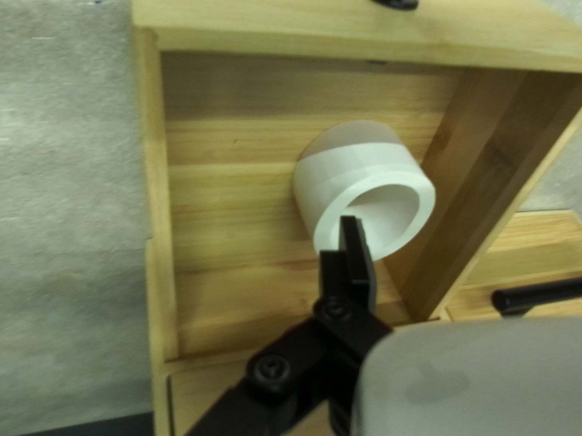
Input: The point at (212, 401) is how far from the camera?
Output: About 0.198 m.
Input: How far off is the point at (471, 116) from whoever took this picture?
Output: About 0.205 m.
Input: If you measured straight from the point at (3, 245) to the point at (212, 401) with a ruler, what would you get?
Output: About 0.141 m.
Input: Tell me: the point at (495, 110) or the point at (3, 245), which is nearer the camera?
Output: The point at (495, 110).
